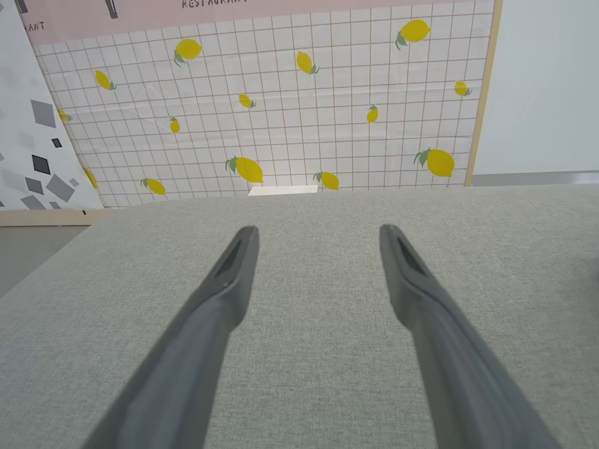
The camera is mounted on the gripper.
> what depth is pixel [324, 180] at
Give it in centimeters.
roughly 97.8 cm
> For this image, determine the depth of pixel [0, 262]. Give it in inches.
roughly 41.4 in
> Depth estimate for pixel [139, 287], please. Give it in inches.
roughly 12.2 in
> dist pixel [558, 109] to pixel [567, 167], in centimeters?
roughly 22.8 cm
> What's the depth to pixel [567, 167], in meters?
roughly 1.037 m
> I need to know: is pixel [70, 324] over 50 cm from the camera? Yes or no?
no
